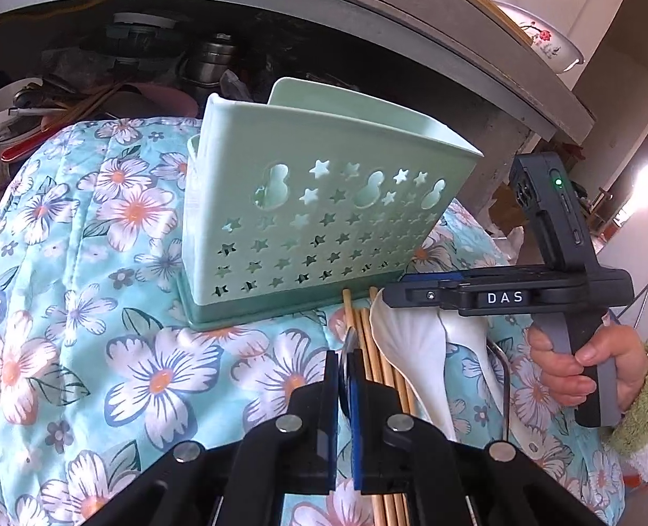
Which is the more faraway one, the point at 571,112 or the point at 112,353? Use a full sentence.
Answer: Looking at the point at 571,112 and the point at 112,353, the one further back is the point at 571,112.
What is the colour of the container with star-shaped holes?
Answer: Pale green
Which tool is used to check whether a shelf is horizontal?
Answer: A spirit level
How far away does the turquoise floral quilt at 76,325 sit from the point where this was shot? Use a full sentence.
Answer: Relative to the camera, the turquoise floral quilt at 76,325 sits at a depth of 5.9 inches.
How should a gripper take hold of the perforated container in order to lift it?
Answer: Gently, by its upper rim
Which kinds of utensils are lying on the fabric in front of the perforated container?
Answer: Wooden chopsticks and white spoons
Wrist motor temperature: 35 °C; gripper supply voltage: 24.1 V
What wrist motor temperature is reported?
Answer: 35 °C
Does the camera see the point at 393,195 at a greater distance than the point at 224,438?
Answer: Yes.
